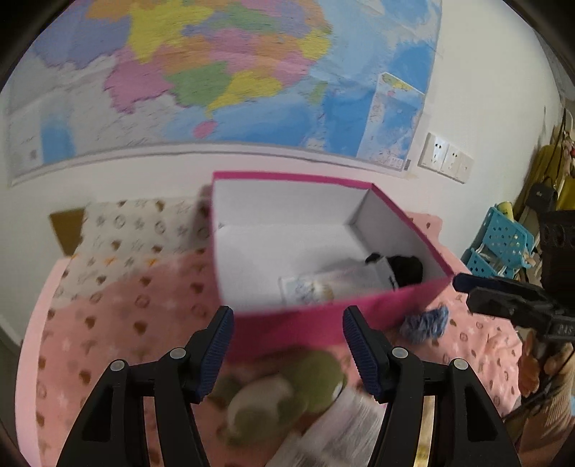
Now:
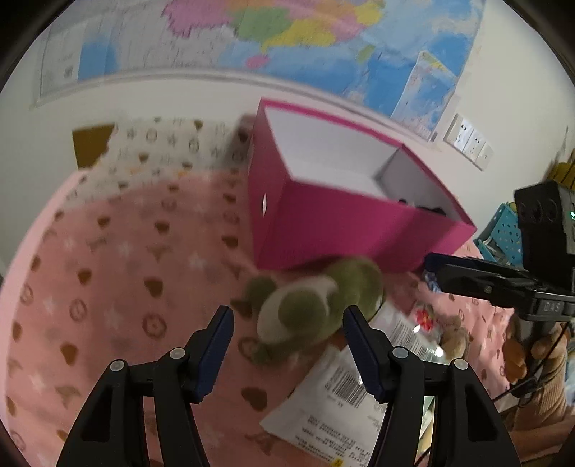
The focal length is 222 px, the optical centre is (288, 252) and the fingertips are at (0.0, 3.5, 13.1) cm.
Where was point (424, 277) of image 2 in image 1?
[401, 333]
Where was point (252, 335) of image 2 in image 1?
[224, 425]
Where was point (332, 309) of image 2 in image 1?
[284, 413]
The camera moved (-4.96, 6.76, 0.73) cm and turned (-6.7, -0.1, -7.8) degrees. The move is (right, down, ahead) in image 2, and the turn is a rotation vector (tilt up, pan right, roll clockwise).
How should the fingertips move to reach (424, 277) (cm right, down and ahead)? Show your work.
Match in image 1: (401, 333)
Lens distortion: too large to triangulate
Depth by eye ≈ 27.6 cm
Right of the camera ≈ 19.6 cm
Down from the camera ≈ 3.6 cm
From the fingertips = (right, down, depth) − fingertips = (19.6, 3.6, 27.6) − (0.0, 3.5, 13.1) = (19.6, 0.1, 14.5) cm
Between the fingers? no
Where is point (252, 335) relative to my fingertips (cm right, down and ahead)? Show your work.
Match in image 1: (224, 425)
Lens distortion: too large to triangulate
Depth by eye ≈ 16.8 cm
Right of the camera ≈ -2.9 cm
Down from the camera ≈ 6.7 cm
From the fingertips = (right, down, depth) − fingertips = (-2.9, 6.7, 16.8) − (0.0, 3.5, 13.1) = (-2.9, 3.2, 3.7) cm
Between the fingers? no
